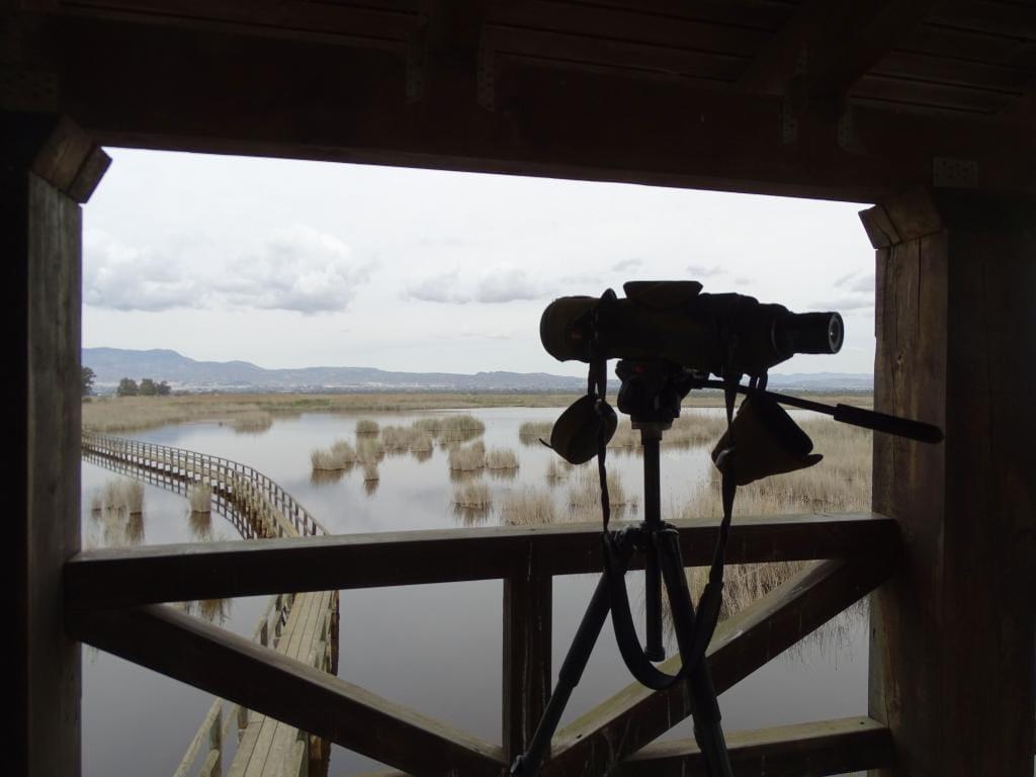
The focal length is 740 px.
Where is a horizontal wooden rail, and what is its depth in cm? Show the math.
Location: (431, 556)
Endpoints: (65, 581), (897, 531)
Size in pixels = sqrt((897 - 65)**2 + (581 - 531)**2) = 834 px
True size ~ 146.0 cm
Distance from the camera = focal length * true size / size in pixels = 740 * 146.0 / 834 = 129.5 cm
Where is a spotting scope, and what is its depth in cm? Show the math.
Location: (685, 329)
Endpoints: (540, 322), (843, 335)
Size in pixels = sqrt((843 - 540)**2 + (335 - 322)**2) = 303 px
True size ~ 38.5 cm
Distance from the camera = focal length * true size / size in pixels = 740 * 38.5 / 303 = 94.0 cm
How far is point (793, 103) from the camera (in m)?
1.44
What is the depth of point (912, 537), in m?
1.54
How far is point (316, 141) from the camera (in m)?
1.25
